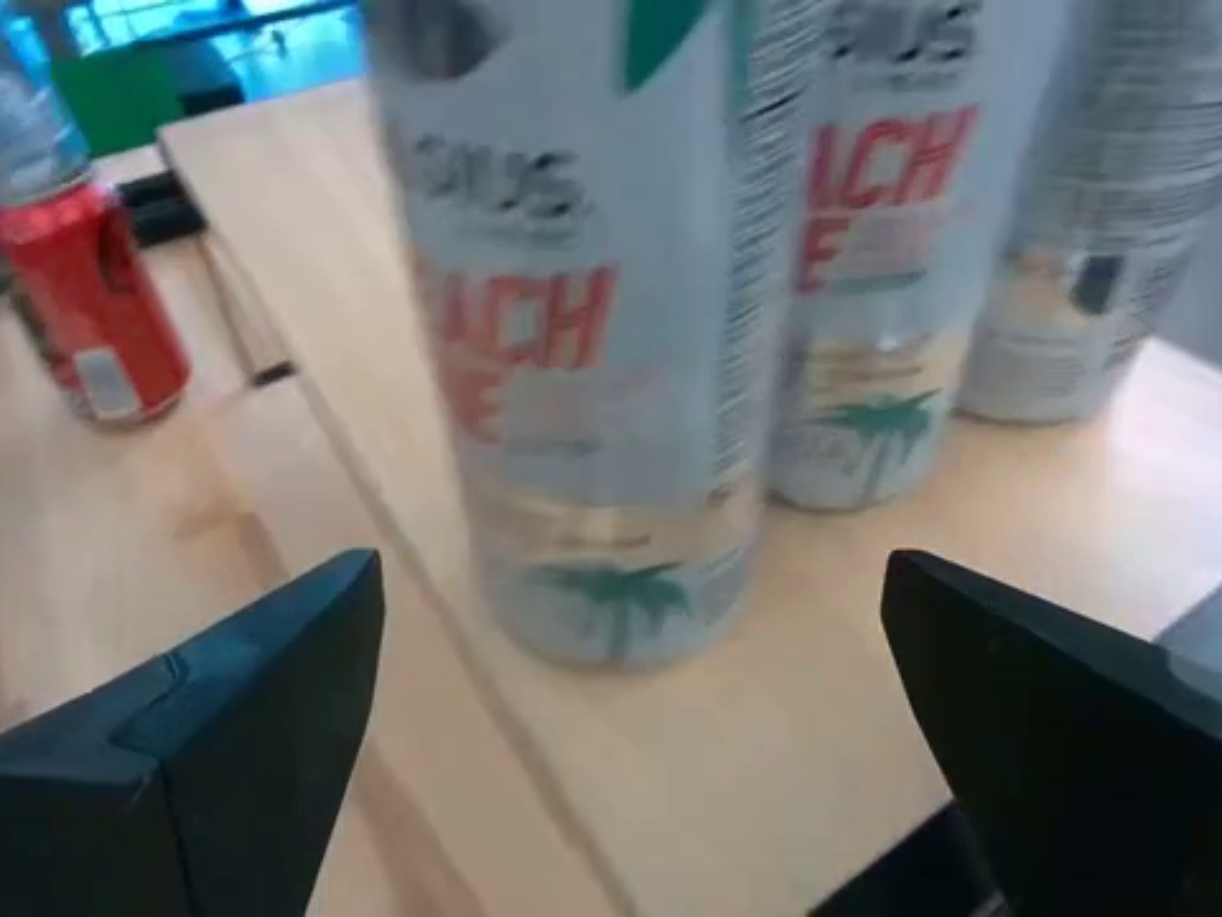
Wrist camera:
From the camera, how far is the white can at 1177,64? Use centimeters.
approximately 13.7 cm

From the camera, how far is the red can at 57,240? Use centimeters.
approximately 36.9 cm

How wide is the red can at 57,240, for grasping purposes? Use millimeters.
approximately 58 mm

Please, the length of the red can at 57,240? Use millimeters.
approximately 116 mm

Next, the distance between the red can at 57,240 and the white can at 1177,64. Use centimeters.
approximately 40.9 cm

